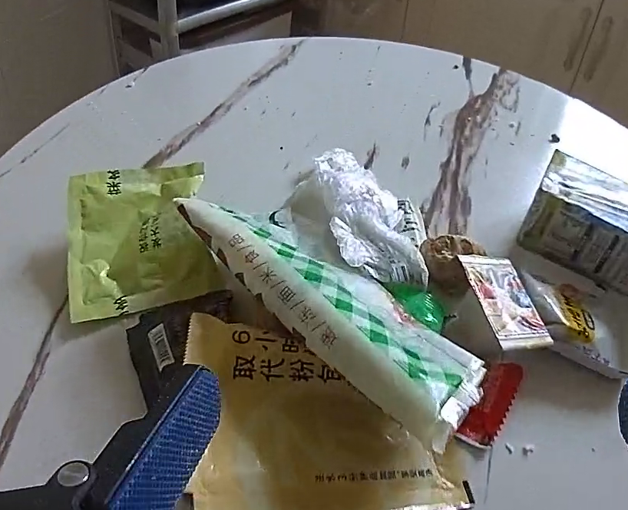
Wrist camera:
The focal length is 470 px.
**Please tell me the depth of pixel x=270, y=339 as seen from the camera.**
about 18.2 cm

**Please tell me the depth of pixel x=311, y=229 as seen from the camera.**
about 24.3 cm

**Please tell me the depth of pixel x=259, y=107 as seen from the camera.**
about 34.0 cm

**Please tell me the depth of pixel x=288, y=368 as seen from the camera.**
about 17.7 cm

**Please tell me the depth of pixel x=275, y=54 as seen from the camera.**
about 40.1 cm

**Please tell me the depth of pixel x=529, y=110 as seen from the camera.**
about 34.9 cm

